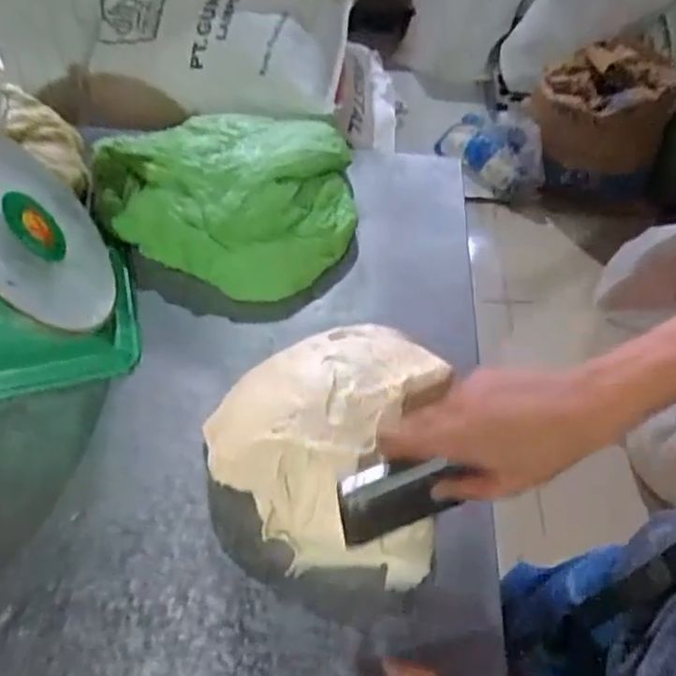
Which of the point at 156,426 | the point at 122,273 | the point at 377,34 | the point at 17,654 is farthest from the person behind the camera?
the point at 377,34

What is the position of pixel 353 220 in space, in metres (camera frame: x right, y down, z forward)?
(0.017, -0.130, 0.688)

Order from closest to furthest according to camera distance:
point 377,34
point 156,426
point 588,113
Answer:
point 156,426
point 588,113
point 377,34

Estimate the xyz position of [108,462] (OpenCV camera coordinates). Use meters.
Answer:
(-0.199, 0.107, 0.541)

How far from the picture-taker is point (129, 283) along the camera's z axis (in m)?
0.639

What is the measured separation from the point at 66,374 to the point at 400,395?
0.314 metres

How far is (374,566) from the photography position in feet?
1.686

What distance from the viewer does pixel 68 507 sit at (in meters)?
0.514

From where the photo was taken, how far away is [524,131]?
1710mm

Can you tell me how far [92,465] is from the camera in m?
0.535

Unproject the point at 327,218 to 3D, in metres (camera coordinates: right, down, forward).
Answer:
(-0.012, -0.128, 0.668)

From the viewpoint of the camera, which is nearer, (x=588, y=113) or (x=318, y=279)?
(x=318, y=279)

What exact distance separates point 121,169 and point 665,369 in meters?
0.558

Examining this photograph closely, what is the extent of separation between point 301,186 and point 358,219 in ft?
0.261

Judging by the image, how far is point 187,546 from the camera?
1.676 feet

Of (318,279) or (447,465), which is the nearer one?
(447,465)

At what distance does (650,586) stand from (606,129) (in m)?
1.461

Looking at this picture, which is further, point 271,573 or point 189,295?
point 189,295

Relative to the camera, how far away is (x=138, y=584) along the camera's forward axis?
1.612ft

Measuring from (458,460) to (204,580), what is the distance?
23.8 centimetres

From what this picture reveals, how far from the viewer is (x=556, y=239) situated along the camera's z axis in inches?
70.49

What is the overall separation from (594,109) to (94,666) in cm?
166.9

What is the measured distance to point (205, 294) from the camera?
65.0 cm
